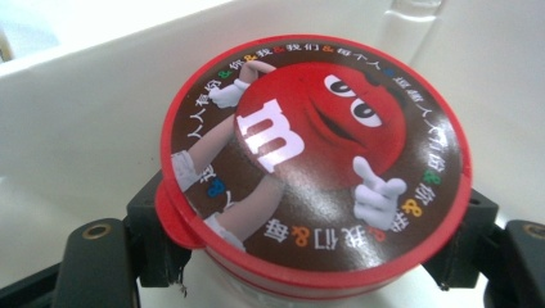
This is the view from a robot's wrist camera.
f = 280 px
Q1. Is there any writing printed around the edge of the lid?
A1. Yes, Chinese characters run around the edge of the lid.

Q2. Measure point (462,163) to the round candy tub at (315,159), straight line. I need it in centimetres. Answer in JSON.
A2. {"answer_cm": 2.7}

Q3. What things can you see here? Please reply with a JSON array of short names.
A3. ["round candy container", "black gripper fingers", "white surface"]

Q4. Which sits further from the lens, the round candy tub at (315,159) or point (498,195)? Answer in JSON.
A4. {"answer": "point (498,195)"}

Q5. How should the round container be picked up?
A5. Grip its sides gently, keeping it upright.

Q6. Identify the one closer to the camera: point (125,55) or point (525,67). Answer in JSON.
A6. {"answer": "point (125,55)"}

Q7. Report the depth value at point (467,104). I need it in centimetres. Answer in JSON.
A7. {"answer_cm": 12.4}

